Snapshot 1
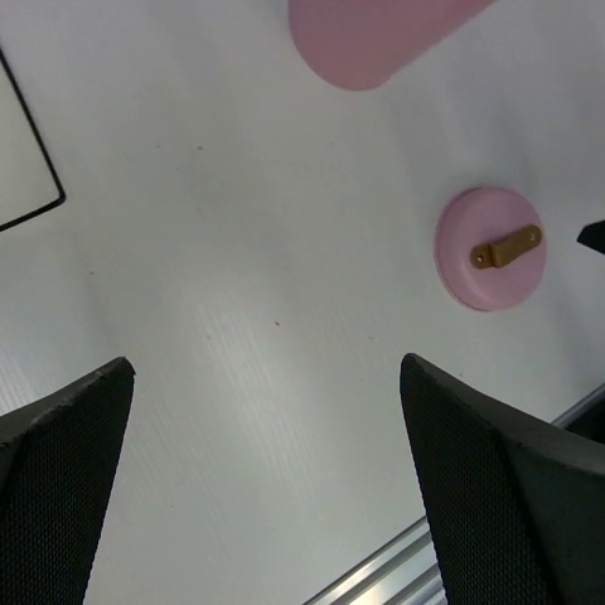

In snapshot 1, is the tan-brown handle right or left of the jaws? right
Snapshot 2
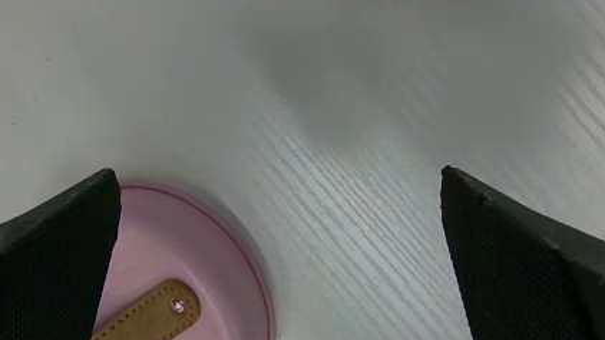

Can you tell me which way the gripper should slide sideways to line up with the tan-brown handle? left
